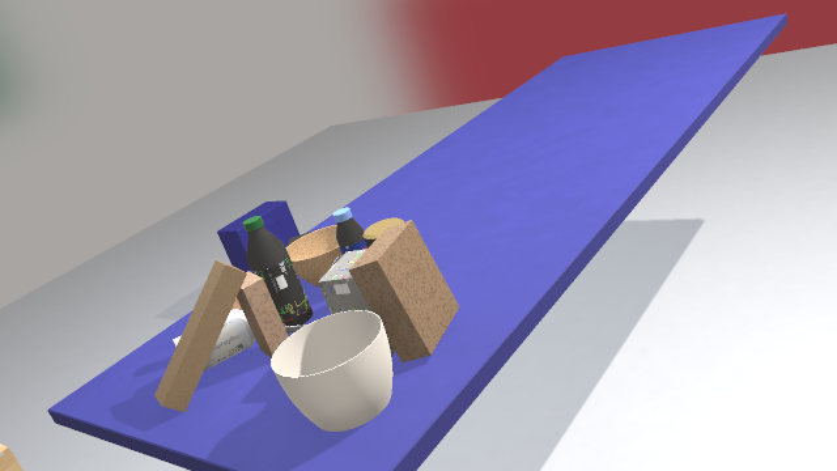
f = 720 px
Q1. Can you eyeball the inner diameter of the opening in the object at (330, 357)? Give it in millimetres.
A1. 138 mm

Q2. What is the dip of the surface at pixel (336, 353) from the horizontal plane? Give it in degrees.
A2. 77°

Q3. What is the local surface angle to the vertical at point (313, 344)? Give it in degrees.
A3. 6°

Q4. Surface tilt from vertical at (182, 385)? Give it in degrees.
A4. 0°

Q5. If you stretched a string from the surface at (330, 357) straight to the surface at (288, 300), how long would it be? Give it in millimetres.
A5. 229 mm

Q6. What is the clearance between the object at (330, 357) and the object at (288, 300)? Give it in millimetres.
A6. 223 mm

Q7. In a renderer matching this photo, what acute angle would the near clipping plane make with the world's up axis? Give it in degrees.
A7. 20°

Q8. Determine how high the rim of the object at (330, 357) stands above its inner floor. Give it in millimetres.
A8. 92 mm

